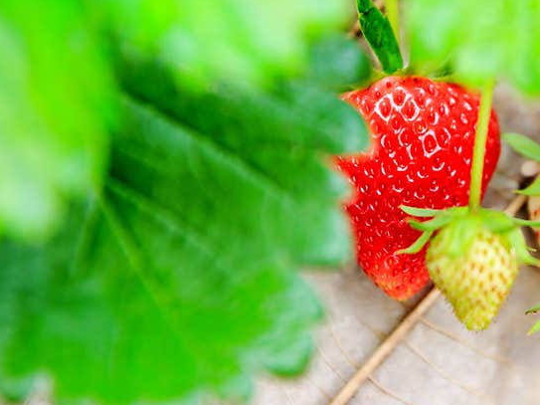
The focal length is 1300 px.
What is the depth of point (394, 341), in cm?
24.3
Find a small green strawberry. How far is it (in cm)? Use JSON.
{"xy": [472, 259], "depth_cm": 20.1}
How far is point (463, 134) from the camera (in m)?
0.218
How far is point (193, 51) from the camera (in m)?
0.136
